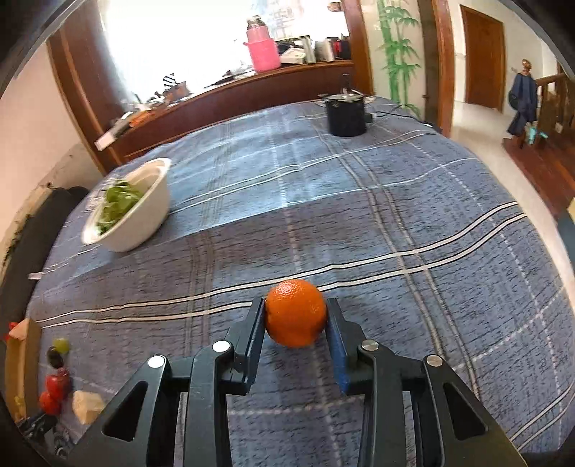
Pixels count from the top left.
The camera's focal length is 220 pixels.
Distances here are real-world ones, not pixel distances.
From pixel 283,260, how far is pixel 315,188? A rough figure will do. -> 82 millimetres
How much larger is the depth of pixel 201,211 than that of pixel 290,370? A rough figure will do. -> 120 millimetres
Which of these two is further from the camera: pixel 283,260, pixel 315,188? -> pixel 315,188
